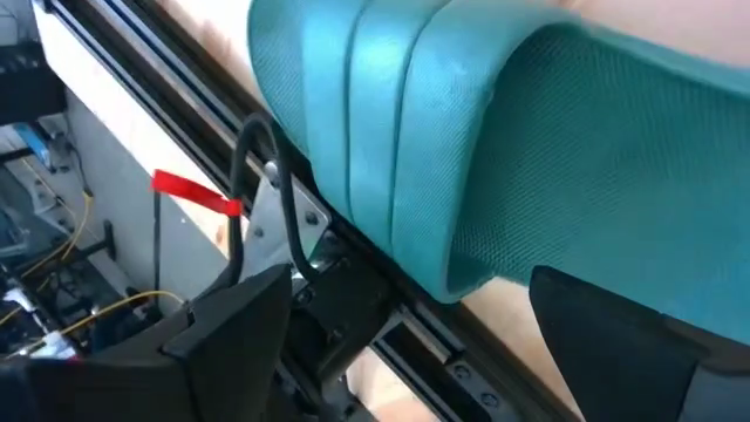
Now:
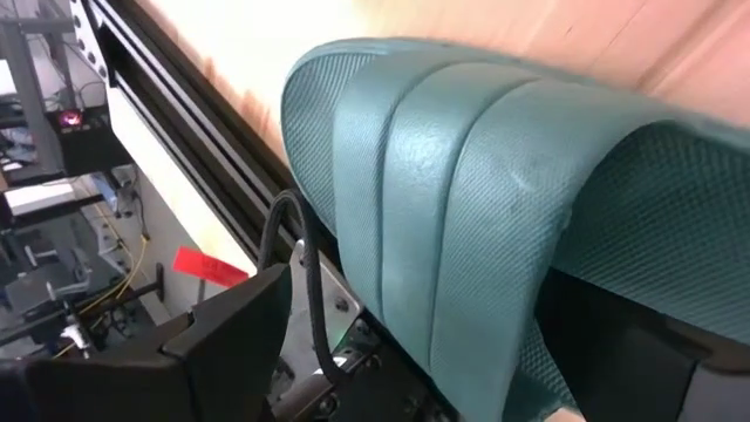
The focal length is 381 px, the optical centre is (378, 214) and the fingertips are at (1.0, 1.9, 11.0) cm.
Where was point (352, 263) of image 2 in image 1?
[323, 167]
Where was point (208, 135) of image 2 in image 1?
[165, 62]
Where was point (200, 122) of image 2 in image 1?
[154, 45]
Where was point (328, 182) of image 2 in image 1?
[297, 99]
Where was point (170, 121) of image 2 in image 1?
[116, 47]
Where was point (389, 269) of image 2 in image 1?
[356, 165]
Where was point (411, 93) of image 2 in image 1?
[370, 8]
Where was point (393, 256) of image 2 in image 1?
[358, 152]
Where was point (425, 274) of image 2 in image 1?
[386, 160]
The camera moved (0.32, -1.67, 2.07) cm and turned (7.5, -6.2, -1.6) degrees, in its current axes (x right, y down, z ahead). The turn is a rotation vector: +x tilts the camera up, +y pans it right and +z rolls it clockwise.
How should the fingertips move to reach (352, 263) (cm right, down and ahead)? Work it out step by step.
Same point in image 1: (323, 167)
Lens distortion: small
Corrected for the turn = (323, 167) rotated by (-7.5, 6.2, 1.6) degrees = (366, 216)
Shift in y = 216 - 263 = -47 px
Pixels from centre = 216 - 214 = 2 px
Depth = (focal length * move down - pixels from centre * move ahead) / shift = (381 * (-1.67) - 2 * 2.07) / (-47) = (-636.27 - 4.14) / (-47) = -640.41 / (-47) = 13.6 cm
Right of the camera = (x - centre x) * depth / focal length = (352 - 378) * 13.6 / 381 = -0.9 cm
Down from the camera = (y - centre y) * depth / focal length = (263 - 214) * 13.6 / 381 = 1.7 cm
From the fingertips = (right, down, depth) - fingertips = (-0.9, 1.7, 13.6) - (1.0, 1.9, 11.0) = (-1.9, -0.2, 2.6) cm
Is that point where the fingertips would close? no
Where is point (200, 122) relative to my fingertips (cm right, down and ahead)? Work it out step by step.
Same point in image 1: (154, 45)
Lens distortion: small, but the parallax is too slight for a reliable depth
Depth by eye: about 24.7 cm
Right of the camera = (x - centre x) * depth / focal length = (200 - 378) * 24.7 / 381 = -11.5 cm
Down from the camera = (y - centre y) * depth / focal length = (122 - 214) * 24.7 / 381 = -6.0 cm
From the fingertips = (right, down, depth) - fingertips = (-11.5, -6.0, 24.7) - (1.0, 1.9, 11.0) = (-12.5, -7.9, 13.7) cm
Is that point where the fingertips would close? no
